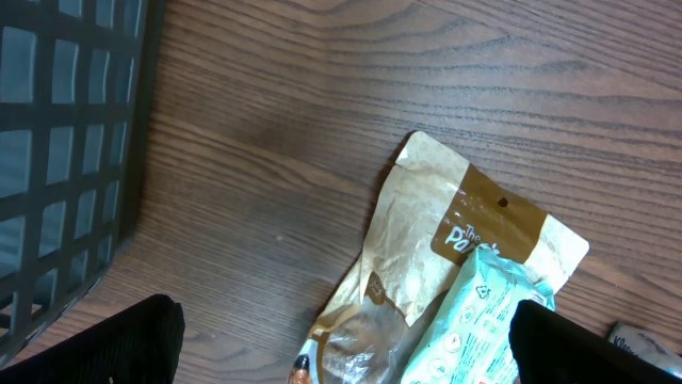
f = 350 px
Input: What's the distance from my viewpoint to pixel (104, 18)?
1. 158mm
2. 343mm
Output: 1.
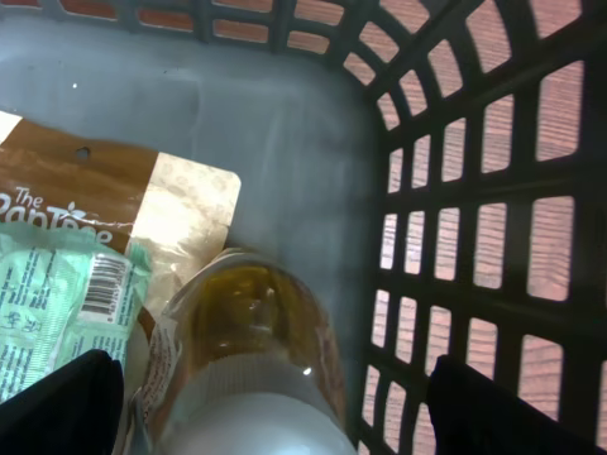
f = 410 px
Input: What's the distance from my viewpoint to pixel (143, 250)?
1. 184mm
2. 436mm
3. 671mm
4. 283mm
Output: 1.
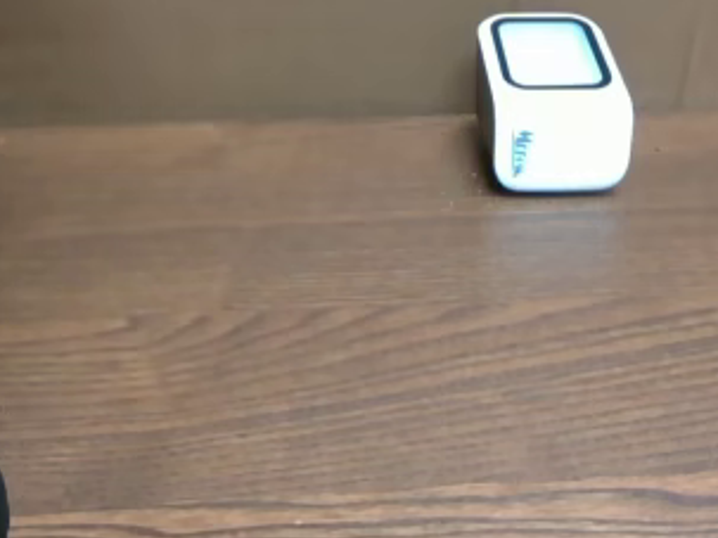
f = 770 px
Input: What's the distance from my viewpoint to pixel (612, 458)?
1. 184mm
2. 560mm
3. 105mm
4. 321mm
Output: 4.
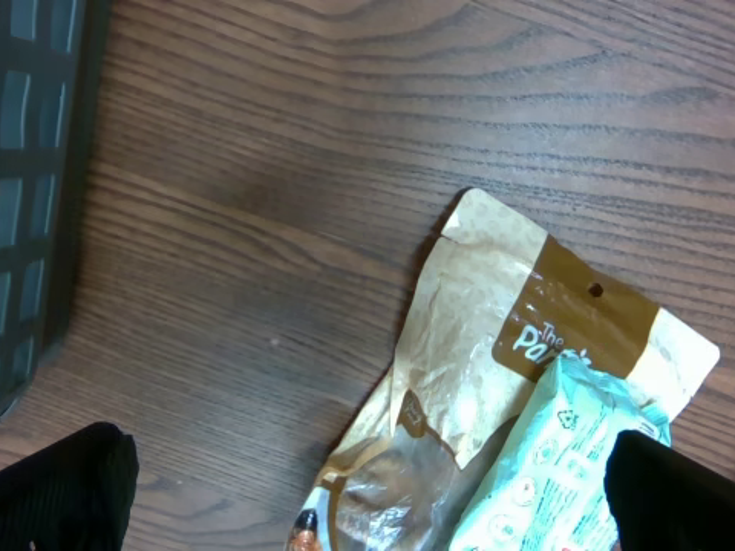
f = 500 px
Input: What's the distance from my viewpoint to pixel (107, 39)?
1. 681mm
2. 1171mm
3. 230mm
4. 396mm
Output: 3.
